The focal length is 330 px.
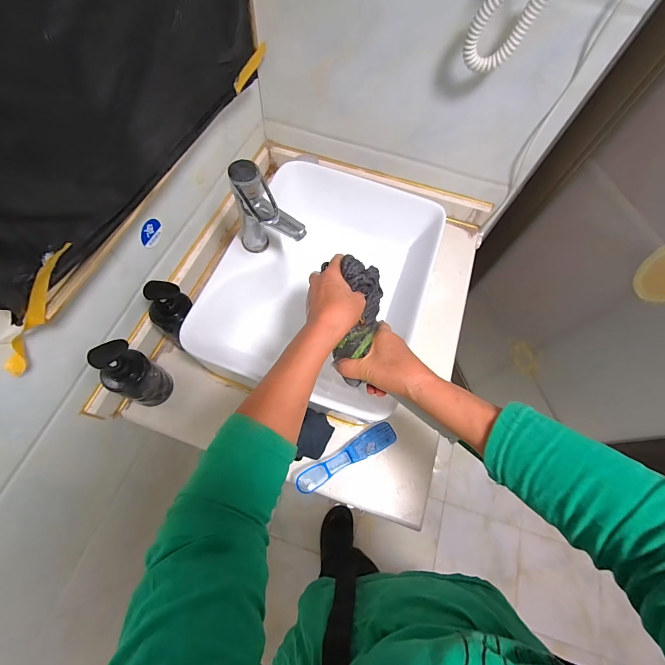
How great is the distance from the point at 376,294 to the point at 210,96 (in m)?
0.413

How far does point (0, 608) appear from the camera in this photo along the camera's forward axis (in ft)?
1.727

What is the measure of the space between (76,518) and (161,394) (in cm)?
29.2

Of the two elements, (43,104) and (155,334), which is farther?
(155,334)

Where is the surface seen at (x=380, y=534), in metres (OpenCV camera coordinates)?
(0.172, 0.720, 1.169)

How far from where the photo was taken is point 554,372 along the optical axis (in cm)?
90.8

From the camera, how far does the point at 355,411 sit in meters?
0.496

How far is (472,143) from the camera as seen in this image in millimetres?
660

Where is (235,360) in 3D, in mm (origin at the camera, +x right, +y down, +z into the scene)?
(-171, 50, 581)

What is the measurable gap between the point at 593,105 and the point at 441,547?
1339 mm

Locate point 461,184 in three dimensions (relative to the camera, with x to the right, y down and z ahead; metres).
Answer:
(0.292, -0.334, 0.742)

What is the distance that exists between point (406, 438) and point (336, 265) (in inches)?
13.60

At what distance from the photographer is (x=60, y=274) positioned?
377mm

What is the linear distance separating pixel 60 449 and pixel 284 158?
750 millimetres

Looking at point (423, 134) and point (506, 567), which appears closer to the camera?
point (423, 134)

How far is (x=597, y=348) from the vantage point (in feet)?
2.546

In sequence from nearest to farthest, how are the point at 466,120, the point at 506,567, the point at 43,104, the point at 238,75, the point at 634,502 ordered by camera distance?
the point at 634,502 → the point at 43,104 → the point at 238,75 → the point at 466,120 → the point at 506,567

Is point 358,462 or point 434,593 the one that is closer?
point 434,593

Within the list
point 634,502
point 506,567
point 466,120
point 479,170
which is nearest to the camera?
point 634,502

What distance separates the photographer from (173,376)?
627mm

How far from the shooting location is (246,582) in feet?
0.743

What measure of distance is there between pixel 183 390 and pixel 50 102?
452 mm

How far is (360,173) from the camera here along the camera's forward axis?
776mm
